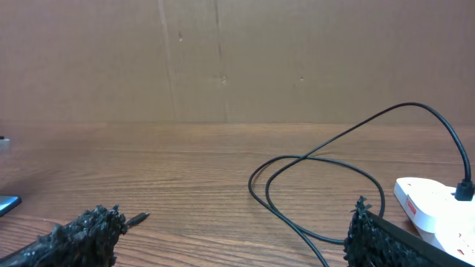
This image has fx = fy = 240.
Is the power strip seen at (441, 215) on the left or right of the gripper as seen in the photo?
Right.
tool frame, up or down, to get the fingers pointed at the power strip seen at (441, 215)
Down.
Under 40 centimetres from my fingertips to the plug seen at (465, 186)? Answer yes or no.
Yes.
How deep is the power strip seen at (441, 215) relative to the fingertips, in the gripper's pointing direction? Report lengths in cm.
12.5 centimetres.
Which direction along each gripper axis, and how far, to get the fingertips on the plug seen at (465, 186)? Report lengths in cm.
24.5 centimetres to the right, 8.7 centimetres down, 13.8 centimetres forward.
